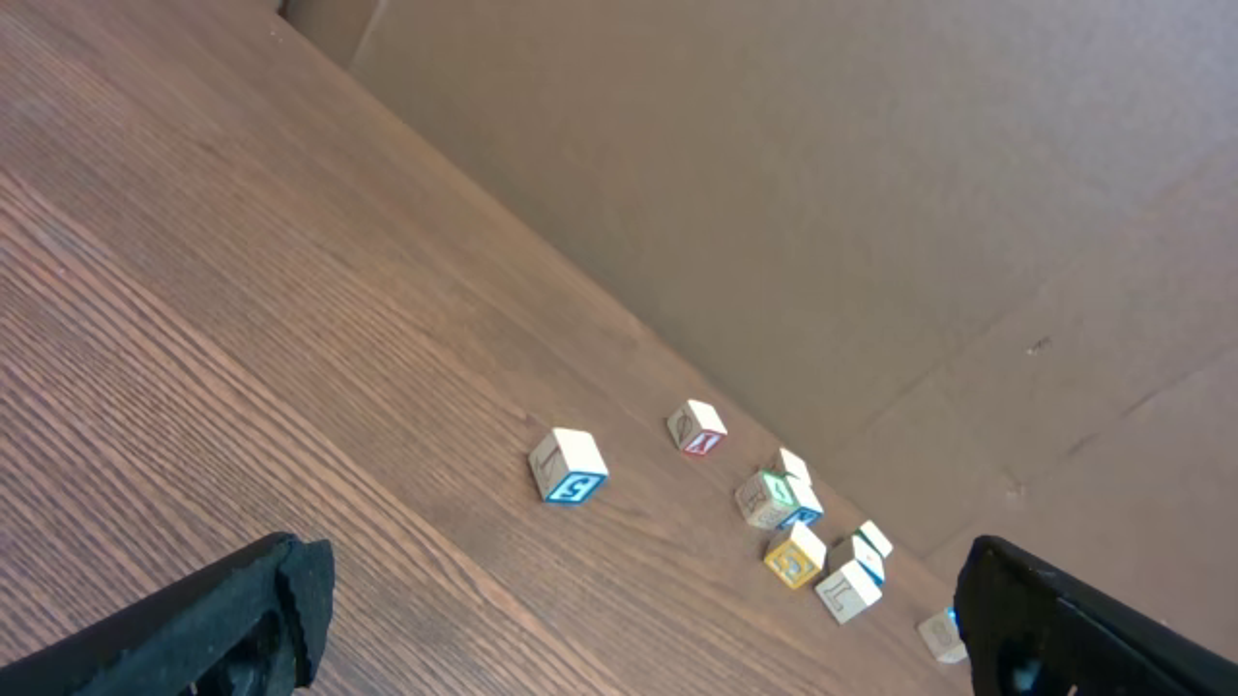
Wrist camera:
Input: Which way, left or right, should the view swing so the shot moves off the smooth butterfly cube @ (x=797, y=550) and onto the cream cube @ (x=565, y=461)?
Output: left
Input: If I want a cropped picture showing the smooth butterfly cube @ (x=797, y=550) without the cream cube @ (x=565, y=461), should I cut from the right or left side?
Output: left
